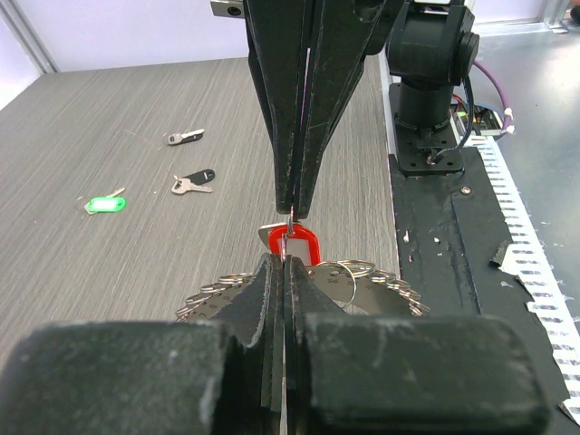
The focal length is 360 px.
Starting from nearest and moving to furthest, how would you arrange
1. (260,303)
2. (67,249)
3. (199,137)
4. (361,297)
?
(260,303), (361,297), (67,249), (199,137)

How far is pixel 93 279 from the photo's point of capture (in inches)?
14.42

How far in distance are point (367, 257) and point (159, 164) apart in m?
0.311

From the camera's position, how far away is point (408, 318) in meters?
0.035

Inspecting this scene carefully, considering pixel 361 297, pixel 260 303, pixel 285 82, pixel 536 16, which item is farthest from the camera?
pixel 536 16

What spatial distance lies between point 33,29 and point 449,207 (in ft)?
2.877

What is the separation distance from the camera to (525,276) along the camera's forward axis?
30.4 cm

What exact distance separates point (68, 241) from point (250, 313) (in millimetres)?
406

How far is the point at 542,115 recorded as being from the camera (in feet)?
1.463

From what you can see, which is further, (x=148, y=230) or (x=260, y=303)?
(x=148, y=230)

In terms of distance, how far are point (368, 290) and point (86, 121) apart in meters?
0.599

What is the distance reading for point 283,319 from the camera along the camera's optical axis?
0.085 m

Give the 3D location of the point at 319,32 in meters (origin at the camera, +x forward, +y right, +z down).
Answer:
(0.106, 0.009, -0.056)

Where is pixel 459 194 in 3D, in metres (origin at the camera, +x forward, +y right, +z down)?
(0.373, 0.178, -0.026)

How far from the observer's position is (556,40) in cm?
56.2

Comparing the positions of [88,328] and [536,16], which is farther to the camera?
[536,16]

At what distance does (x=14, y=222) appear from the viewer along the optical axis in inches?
17.45

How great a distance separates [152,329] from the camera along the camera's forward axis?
0.034 meters

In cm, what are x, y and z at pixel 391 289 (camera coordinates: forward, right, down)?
(17.0, 4.8, 3.4)

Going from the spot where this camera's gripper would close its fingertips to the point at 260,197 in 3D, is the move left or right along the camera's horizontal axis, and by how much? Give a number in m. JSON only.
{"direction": "left", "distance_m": 0.032}

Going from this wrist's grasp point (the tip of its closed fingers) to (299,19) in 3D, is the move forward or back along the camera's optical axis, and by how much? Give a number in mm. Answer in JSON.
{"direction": "back", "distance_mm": 45}

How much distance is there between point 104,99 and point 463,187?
610mm

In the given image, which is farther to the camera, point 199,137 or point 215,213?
point 199,137

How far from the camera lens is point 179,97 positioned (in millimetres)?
603

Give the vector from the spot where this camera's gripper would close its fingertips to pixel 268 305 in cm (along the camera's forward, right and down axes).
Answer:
(-5.9, -0.2, 0.4)

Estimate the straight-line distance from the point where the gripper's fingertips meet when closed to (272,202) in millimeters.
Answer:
260

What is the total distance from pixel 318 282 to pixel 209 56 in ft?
2.227
